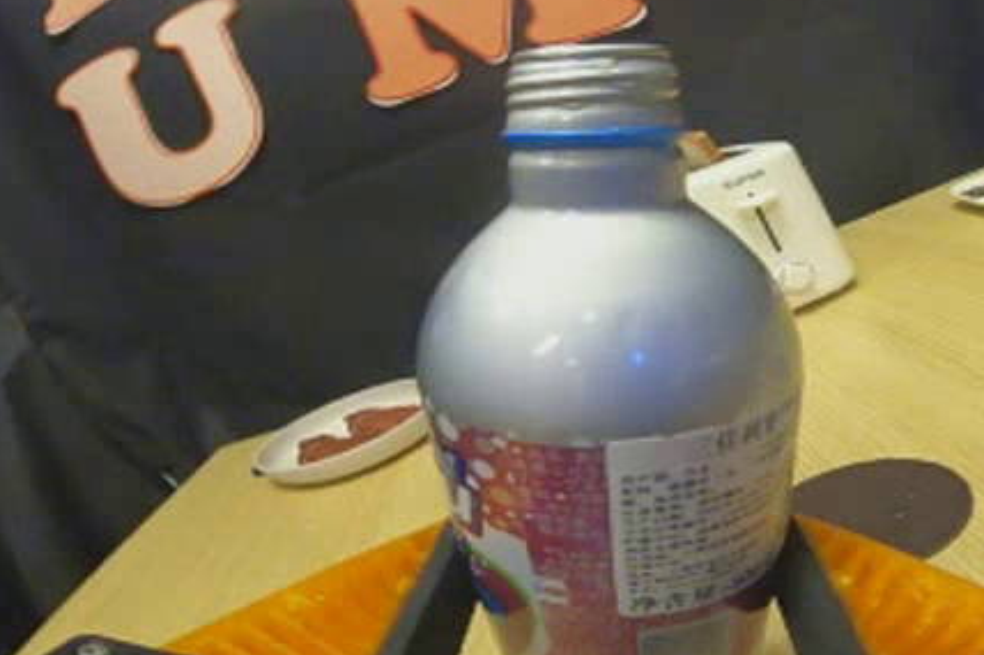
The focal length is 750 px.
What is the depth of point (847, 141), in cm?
76.4
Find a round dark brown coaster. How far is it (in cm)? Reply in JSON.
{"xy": [893, 499], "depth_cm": 24.2}
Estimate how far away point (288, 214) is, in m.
0.75
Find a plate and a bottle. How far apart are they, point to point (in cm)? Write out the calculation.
Plate: at (391, 442), depth ≈ 50.9 cm
Bottle: at (608, 334), depth ≈ 9.8 cm
Offset across the image ≈ 19.7 cm
Depth offset = 50.9 - 9.8 = 41.1 cm
Total distance = sqrt(offset across the image^2 + depth offset^2) = sqrt(19.7^2 + 41.1^2) = 45.6 cm
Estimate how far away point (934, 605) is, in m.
0.10
